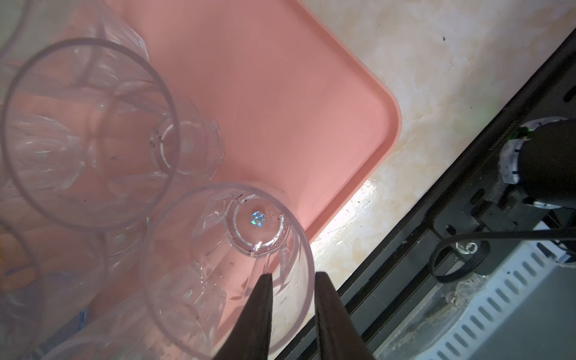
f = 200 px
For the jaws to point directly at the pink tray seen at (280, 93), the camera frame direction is up.
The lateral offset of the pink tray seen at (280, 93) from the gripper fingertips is 0.7 centimetres left.
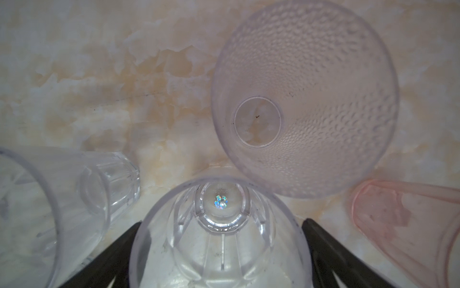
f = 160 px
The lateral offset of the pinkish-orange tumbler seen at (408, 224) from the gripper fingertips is 12.4 centimetres right.
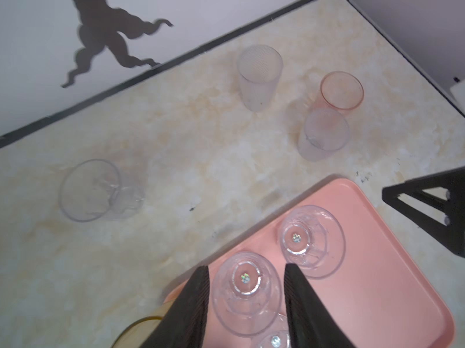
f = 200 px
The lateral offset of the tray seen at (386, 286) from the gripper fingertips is 22.8 centimetres right.
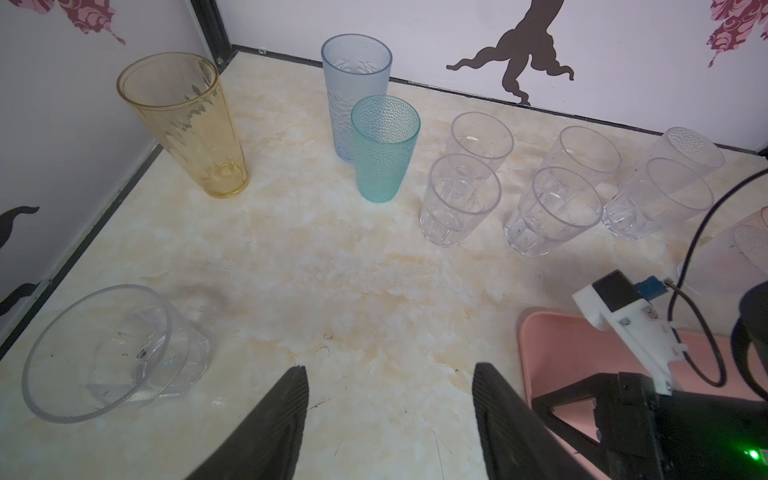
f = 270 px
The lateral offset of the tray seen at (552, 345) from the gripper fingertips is 19.3 centimetres right.
